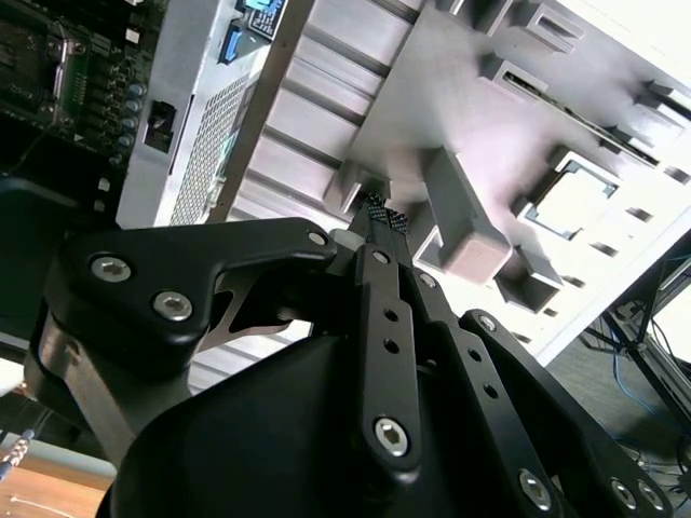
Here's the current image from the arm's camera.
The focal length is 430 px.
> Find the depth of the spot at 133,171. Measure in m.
around 0.176 m
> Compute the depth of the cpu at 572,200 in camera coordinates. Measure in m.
around 0.335 m
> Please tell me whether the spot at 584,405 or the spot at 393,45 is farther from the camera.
the spot at 584,405
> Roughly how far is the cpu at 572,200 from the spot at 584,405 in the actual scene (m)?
around 1.698 m
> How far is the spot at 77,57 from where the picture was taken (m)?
around 0.292 m
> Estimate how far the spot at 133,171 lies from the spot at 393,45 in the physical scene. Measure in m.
around 0.208 m
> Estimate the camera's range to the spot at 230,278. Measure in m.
around 0.091 m
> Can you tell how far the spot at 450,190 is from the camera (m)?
around 0.283 m
